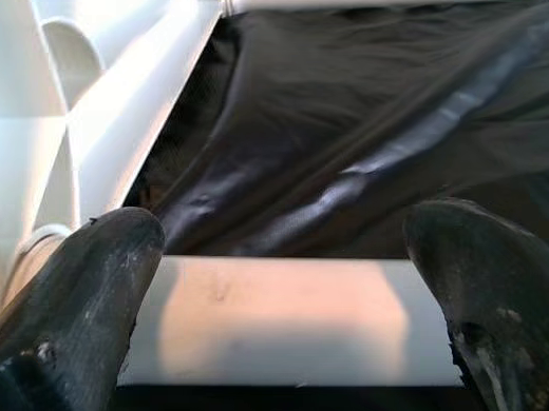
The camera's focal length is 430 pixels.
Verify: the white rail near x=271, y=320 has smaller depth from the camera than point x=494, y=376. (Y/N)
N
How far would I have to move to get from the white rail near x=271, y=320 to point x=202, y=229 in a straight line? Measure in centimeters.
9.4cm
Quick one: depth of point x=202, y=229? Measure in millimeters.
190mm
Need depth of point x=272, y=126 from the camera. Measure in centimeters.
26.5cm
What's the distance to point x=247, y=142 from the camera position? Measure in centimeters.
25.1cm
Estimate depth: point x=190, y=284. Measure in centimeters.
10.6cm
